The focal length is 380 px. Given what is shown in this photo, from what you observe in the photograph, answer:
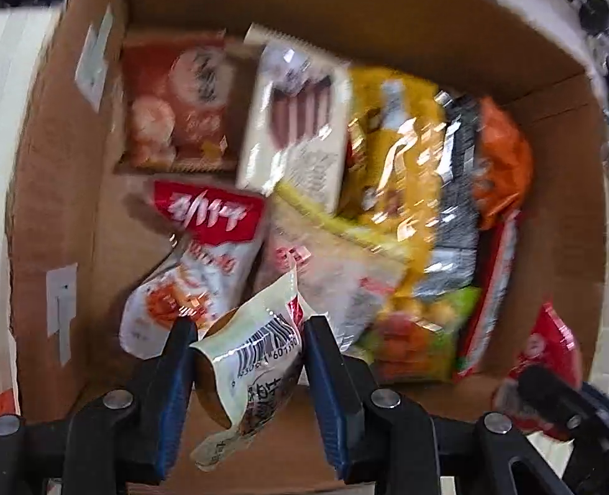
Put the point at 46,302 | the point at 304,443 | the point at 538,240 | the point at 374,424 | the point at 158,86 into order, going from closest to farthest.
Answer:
the point at 374,424 → the point at 46,302 → the point at 304,443 → the point at 158,86 → the point at 538,240

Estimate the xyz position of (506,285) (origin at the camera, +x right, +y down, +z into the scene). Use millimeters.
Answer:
(174, 34, 295)

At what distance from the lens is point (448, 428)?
0.076 meters

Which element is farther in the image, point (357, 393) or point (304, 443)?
point (304, 443)

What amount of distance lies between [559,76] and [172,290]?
0.314 m

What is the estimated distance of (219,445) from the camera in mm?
101

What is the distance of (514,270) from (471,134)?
0.125 meters

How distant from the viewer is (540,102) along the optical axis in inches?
10.05

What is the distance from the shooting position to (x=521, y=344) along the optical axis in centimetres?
27.4

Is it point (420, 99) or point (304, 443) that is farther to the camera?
point (420, 99)

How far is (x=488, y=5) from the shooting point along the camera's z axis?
0.563 ft

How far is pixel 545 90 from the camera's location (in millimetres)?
246

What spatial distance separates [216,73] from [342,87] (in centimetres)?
7.9

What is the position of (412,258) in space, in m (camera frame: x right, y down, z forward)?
(0.065, 0.007, 0.224)

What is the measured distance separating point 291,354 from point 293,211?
11.2 cm

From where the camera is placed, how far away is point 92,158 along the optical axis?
0.180m

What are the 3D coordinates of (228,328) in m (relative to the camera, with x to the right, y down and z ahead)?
(-0.021, 0.023, 0.106)

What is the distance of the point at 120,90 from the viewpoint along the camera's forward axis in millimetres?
204

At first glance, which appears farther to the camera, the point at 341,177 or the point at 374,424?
the point at 341,177

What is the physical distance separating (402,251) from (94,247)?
18.2 cm

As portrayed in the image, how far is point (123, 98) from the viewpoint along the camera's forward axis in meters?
0.207

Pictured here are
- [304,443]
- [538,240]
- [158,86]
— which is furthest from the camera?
[538,240]

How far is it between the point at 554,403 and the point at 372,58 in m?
0.233
